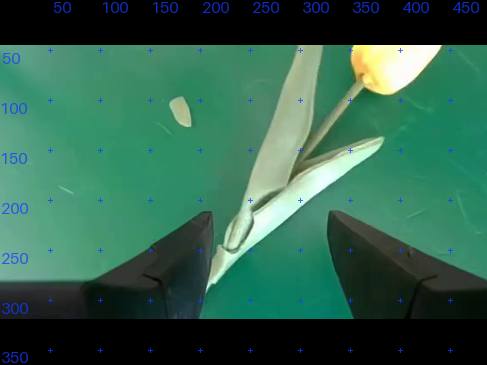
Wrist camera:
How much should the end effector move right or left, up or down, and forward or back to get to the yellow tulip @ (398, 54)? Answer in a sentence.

The yellow tulip @ (398, 54) is 5.6 cm to the right, 6.4 cm up and 3.7 cm forward.

